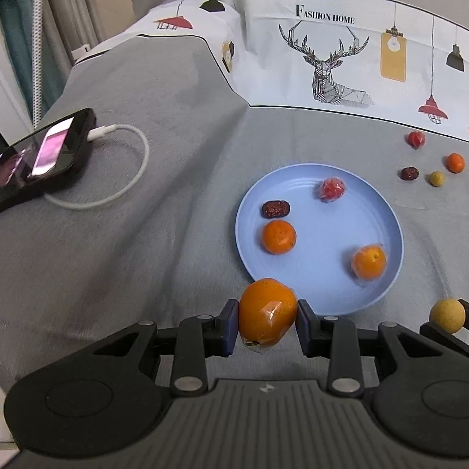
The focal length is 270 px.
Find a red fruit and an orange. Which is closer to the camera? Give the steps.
Red fruit: pixel (415, 139), depth ≈ 40.4 cm
Orange: pixel (267, 306), depth ≈ 13.1 cm
Compare the depths: 13.1 < 40.4
Closer to the camera: orange
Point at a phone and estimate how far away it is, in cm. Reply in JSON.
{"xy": [44, 162], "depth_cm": 14.1}
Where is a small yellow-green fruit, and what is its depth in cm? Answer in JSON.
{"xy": [447, 313], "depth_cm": 14.4}
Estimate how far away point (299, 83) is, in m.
0.464
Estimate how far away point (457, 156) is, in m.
0.383
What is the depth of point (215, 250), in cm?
29.8
